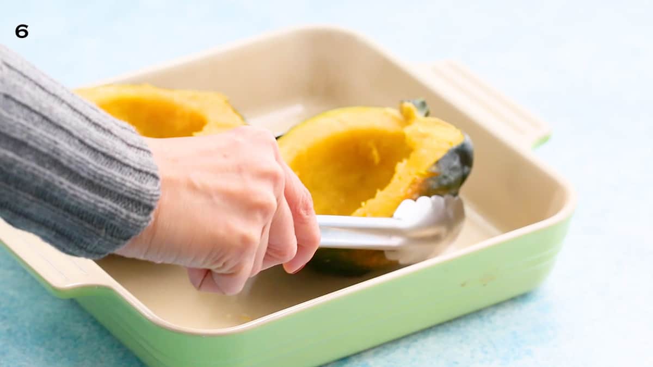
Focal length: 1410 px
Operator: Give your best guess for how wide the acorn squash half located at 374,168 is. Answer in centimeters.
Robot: 10.5 centimetres
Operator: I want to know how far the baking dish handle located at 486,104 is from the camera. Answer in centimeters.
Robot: 98.6 centimetres
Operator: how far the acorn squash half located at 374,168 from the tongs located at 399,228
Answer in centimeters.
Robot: 9.6 centimetres
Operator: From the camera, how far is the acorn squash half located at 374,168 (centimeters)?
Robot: 93.4 centimetres
